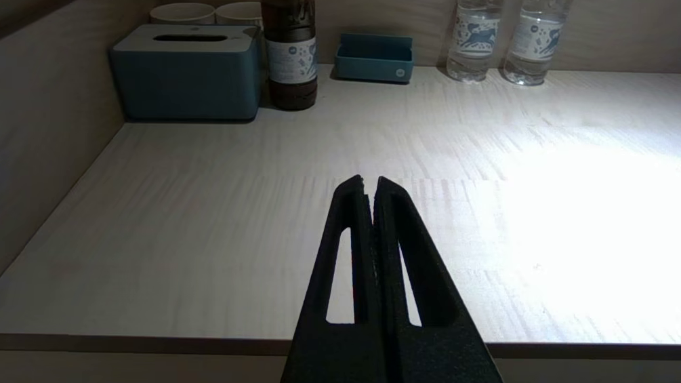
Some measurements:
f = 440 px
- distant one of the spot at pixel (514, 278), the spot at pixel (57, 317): spot at pixel (514, 278)
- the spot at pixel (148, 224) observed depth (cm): 39.7
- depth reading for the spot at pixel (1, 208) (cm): 34.0
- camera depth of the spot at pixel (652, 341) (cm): 31.6
